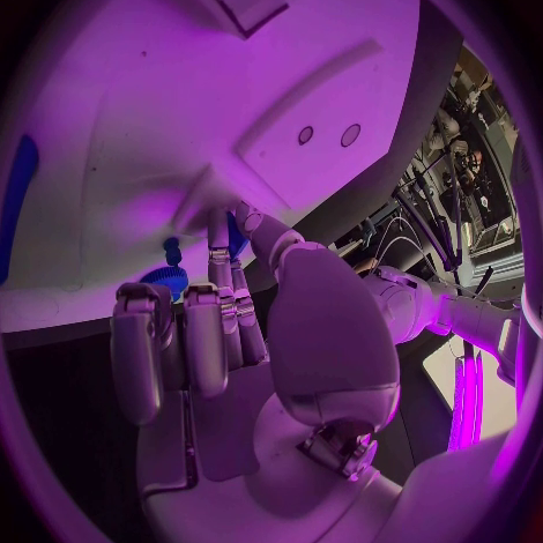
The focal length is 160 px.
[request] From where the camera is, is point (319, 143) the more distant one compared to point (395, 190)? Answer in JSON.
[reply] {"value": false}
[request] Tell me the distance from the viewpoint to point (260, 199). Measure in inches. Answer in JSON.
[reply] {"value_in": 5.5}
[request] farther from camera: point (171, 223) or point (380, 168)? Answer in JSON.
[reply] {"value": "point (380, 168)"}
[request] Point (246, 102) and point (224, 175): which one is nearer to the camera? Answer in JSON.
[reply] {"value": "point (246, 102)"}
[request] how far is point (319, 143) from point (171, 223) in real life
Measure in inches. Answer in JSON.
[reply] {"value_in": 5.0}
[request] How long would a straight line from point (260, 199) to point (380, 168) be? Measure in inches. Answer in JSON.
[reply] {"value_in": 9.7}
